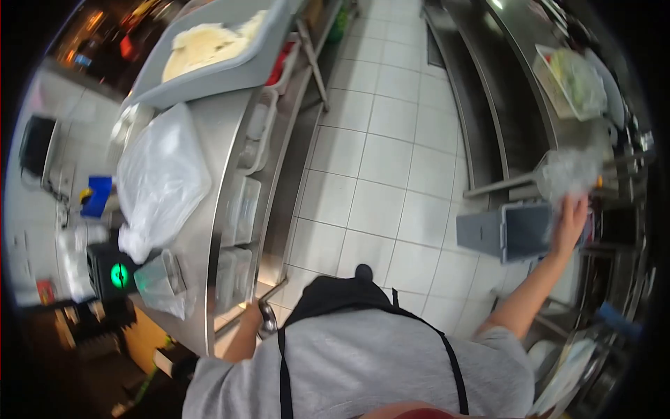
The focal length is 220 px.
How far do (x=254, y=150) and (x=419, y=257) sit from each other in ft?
3.489

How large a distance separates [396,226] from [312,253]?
52.9 centimetres

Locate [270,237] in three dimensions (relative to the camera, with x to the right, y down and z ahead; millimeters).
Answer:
(-358, 136, 1154)

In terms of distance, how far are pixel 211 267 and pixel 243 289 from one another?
1.247 ft

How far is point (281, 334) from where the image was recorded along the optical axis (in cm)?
22.0

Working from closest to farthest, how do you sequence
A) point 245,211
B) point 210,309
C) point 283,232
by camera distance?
point 210,309 < point 245,211 < point 283,232

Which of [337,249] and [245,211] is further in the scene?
[337,249]

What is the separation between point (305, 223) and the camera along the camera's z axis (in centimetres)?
129.8

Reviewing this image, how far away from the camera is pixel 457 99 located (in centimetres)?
108.3

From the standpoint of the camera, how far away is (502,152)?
28.08 inches

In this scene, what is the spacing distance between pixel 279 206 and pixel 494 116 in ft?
3.977

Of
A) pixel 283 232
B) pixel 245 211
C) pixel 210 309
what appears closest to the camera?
pixel 210 309

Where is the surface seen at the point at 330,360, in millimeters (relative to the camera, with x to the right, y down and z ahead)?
(-4, 150, 180)

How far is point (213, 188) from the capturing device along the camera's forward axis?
0.438 m

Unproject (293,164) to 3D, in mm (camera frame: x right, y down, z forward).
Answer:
(-228, -265, 1153)

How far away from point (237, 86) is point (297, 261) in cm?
107.3

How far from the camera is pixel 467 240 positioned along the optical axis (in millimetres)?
1165

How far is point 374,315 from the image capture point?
0.264m

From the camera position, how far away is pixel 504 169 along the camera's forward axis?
0.714 metres

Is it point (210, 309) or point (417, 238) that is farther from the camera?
point (417, 238)

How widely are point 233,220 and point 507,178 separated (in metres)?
1.092

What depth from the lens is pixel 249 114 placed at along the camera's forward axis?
46.4 centimetres
